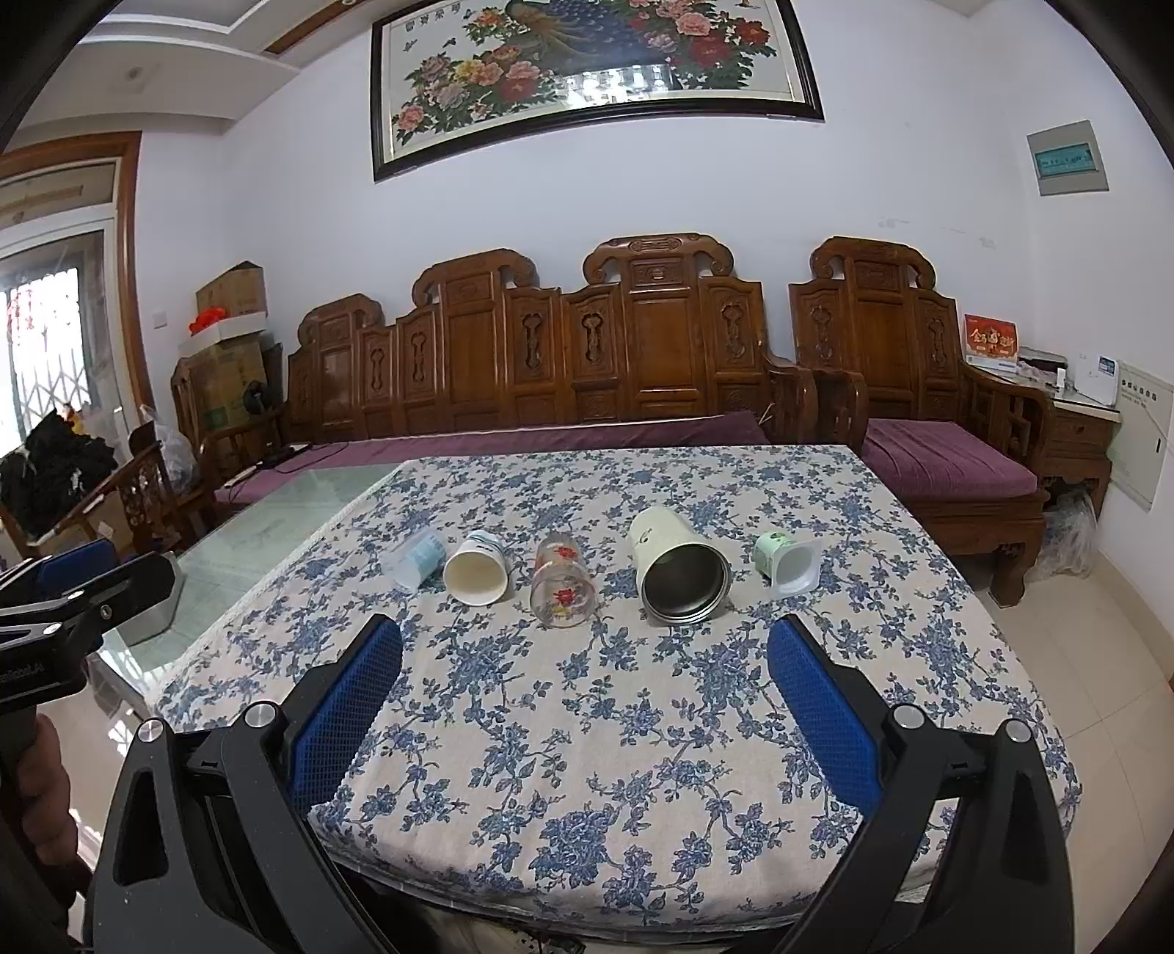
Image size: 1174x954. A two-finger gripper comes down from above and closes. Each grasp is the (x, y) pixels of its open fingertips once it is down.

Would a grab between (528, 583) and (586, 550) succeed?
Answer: Yes

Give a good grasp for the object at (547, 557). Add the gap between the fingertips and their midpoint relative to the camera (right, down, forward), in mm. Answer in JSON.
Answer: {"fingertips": [[528, 580], [591, 567]], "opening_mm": 71, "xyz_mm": [-26, 86, 489]}

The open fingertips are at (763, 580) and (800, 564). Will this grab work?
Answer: No

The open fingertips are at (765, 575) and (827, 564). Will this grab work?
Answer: Yes

